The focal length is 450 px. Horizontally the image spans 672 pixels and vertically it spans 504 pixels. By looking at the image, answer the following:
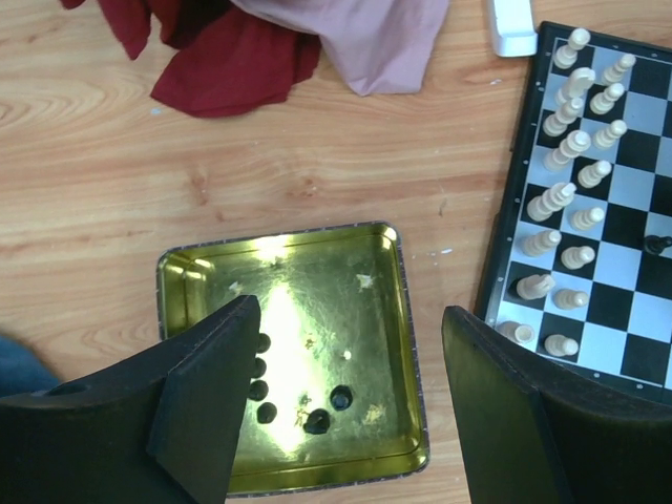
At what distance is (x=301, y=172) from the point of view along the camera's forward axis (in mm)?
377

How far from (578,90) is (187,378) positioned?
13.82 inches

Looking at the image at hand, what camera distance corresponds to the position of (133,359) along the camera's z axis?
94 mm

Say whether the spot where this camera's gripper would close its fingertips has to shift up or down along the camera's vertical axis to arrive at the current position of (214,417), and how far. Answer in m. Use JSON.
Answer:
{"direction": "down", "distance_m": 0.018}

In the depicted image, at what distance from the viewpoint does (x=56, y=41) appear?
0.409 metres

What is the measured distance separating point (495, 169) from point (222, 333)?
0.314 metres

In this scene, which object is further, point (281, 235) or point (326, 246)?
point (326, 246)

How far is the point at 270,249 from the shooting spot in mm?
364

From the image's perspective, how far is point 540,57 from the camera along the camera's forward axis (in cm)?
36.2

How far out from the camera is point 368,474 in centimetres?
30.0

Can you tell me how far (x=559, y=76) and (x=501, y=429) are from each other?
1.167 ft

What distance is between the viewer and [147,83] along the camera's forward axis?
1.304 ft

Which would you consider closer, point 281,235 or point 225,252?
point 281,235

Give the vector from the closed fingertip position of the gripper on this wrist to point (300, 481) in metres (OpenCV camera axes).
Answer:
(-0.028, 0.136, 0.156)

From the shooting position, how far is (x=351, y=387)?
0.345 meters

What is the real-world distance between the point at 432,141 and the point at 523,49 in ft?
0.330

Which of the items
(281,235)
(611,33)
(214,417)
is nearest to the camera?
(214,417)

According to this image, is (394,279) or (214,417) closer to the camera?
(214,417)

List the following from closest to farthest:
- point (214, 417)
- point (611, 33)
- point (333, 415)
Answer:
point (214, 417) → point (333, 415) → point (611, 33)

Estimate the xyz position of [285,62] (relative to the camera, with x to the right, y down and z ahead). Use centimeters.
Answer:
(-4.0, -15.1, 36.3)

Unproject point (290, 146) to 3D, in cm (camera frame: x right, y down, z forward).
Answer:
(-3.8, -8.8, 38.1)

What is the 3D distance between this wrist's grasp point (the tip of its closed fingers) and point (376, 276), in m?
0.208

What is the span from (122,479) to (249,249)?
0.963 feet

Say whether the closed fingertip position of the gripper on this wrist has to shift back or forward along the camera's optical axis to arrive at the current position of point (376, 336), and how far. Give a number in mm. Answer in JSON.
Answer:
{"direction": "forward", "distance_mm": 201}

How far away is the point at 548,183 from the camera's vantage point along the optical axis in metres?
0.347

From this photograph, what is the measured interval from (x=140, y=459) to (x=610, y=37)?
1.444 ft

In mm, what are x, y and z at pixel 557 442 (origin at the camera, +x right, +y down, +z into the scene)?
(32, 28, 65)
